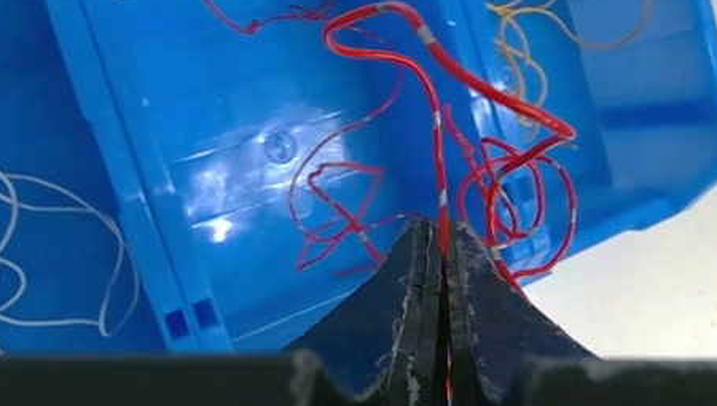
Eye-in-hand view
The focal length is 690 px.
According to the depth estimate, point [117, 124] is 10 inches from the camera.
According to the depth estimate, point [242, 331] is 15 inches from the camera.
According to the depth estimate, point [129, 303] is 15 inches from the camera.
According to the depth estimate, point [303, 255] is 16 inches from the camera.
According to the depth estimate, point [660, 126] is 16 inches from the camera.
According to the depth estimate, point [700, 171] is 15 inches from the camera.
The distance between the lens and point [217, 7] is 15 inches.
